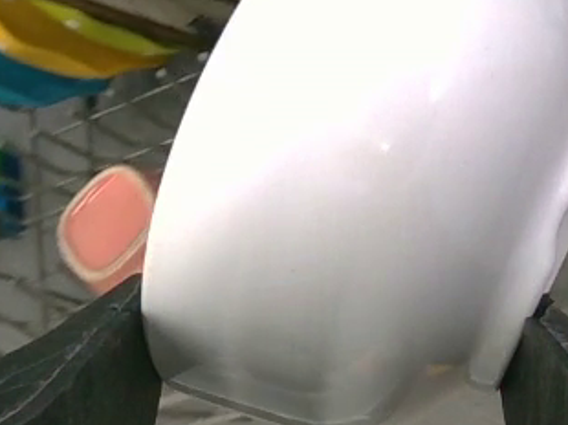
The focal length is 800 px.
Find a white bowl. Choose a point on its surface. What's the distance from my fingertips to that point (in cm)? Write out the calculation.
Where the fingertips would meet: at (330, 303), depth: about 14.9 cm
White bowl: at (374, 136), depth: about 10.9 cm
Forward = object depth - fingertip depth = 10.9 - 14.9 = -4.0 cm
Right of the fingertips: about 0.7 cm
Down from the fingertips: about -2.7 cm
Distance = sqrt(forward^2 + right^2 + down^2) = sqrt((-4.0)^2 + 0.7^2 + (-2.7)^2) = 4.9 cm
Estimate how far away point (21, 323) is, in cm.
52.9
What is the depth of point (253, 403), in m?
0.127
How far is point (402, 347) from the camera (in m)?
0.118
